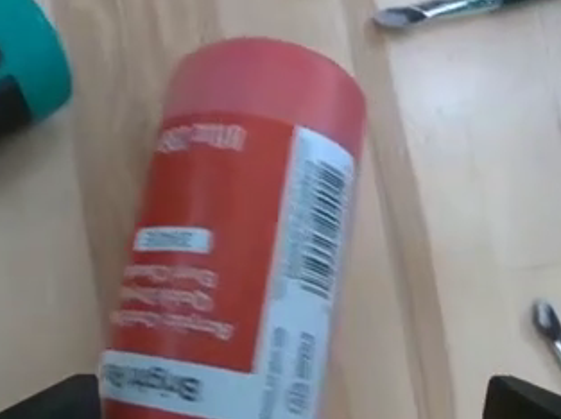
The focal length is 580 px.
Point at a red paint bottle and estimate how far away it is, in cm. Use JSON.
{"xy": [215, 342], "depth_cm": 10.6}
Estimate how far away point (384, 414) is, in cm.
17.4
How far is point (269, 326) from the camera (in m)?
0.11
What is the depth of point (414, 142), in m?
0.19
